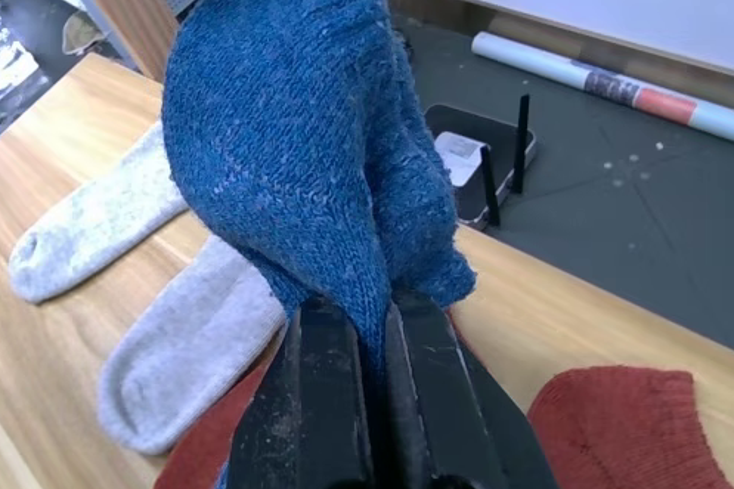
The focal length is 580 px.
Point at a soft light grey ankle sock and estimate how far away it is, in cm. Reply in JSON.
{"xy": [208, 324], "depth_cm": 31.2}
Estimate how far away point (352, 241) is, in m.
0.096
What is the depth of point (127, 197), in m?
0.399
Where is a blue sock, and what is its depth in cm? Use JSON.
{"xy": [303, 157], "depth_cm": 9.8}
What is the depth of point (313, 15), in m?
0.104
